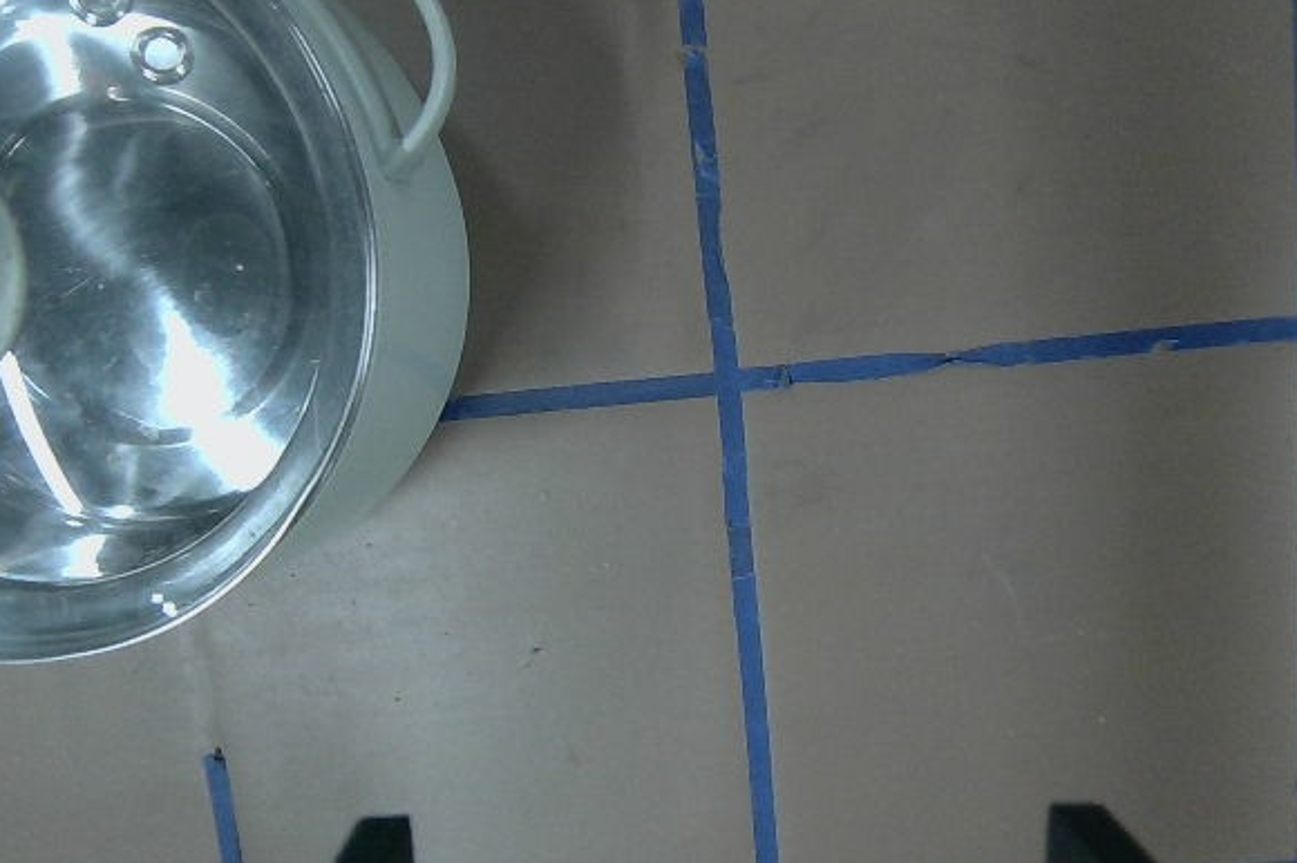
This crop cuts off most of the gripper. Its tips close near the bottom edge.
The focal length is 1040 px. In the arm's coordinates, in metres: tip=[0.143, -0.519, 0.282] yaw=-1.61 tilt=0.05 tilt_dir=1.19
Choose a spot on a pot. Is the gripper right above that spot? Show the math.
Pot: pixel (197, 244)
Where the gripper would land: (709, 527)
Gap right in the picture ≈ -0.190 m
Gap up in the picture ≈ 0.120 m
Picture right, in the arm's axes = (cos(yaw), sin(yaw)) = (cos(-1.61), sin(-1.61)) = (-0.039, -0.999)
Picture up, in the arm's axes = (-sin(yaw), cos(yaw)) = (0.999, -0.039)
Move = gap right * picture right + gap up * picture up = -0.190 * (-0.039, -0.999) + 0.120 * (0.999, -0.039) = (0.127, 0.185) m
New position = tip + move = (0.143, -0.519) + (0.127, 0.185) = (0.270, -0.334) m
Distance to move = sqrt(0.127^2 + 0.185^2) = 0.224 m
Lined up (within 0.02 m)? 0.224 >= 0.02, so no
